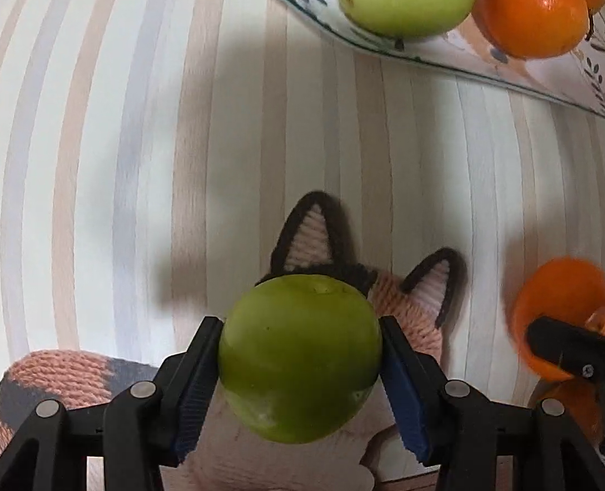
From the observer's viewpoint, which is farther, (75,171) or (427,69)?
(427,69)

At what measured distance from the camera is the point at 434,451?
62 mm

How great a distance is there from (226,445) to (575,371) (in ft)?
0.525

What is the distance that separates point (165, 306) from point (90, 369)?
0.053m

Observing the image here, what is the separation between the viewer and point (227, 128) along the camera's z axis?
0.143m

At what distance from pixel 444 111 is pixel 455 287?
9.0cm

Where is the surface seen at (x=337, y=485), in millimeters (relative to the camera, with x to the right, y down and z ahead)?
(18, 125, 145)

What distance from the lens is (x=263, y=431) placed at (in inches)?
3.69

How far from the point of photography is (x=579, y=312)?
11.9 centimetres

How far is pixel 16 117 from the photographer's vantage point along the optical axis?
128mm

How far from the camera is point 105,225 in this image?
5.34 inches

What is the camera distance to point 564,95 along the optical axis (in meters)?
0.169

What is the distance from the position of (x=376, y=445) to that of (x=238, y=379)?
0.328 feet

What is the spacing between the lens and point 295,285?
10.0 centimetres

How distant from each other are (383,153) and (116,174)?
0.407 ft

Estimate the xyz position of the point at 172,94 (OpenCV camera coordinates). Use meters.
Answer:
(-0.061, -0.071, 0.140)

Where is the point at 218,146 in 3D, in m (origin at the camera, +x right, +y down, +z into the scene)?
(-0.037, -0.043, 0.142)

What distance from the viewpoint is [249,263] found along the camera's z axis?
0.469 ft

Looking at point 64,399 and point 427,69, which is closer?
point 64,399

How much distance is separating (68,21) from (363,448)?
0.287 meters
